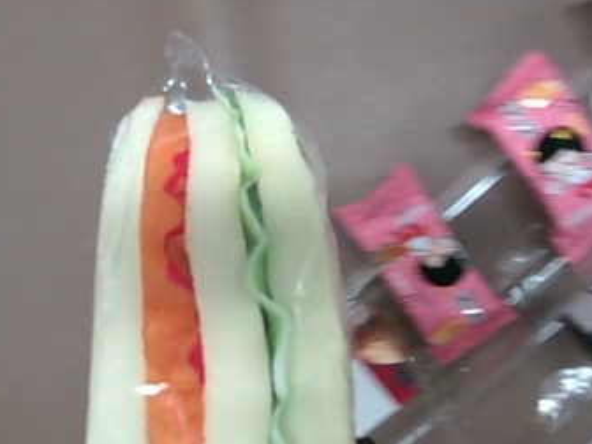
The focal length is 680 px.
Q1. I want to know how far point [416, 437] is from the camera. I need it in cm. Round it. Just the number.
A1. 49

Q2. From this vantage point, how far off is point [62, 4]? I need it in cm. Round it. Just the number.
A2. 50

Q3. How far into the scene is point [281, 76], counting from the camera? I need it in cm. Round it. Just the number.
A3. 49

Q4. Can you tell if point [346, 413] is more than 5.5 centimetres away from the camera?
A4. Yes.

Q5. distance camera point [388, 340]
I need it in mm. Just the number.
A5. 384

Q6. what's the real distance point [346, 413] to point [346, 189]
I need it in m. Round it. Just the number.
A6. 0.37

